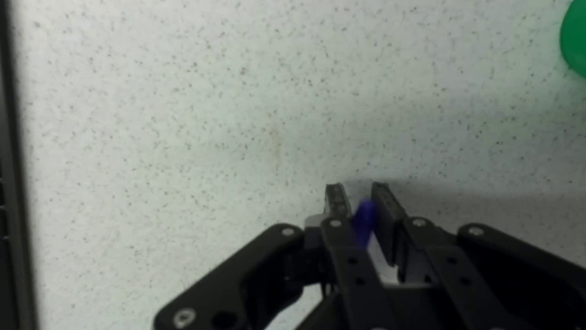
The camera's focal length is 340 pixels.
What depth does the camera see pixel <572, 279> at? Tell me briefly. The camera is 0.095 m from pixel <572, 279>.
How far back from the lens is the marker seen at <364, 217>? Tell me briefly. It's roughly 0.167 m from the lens.
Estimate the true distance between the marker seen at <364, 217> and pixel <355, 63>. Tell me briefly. Looks like 0.076 m.
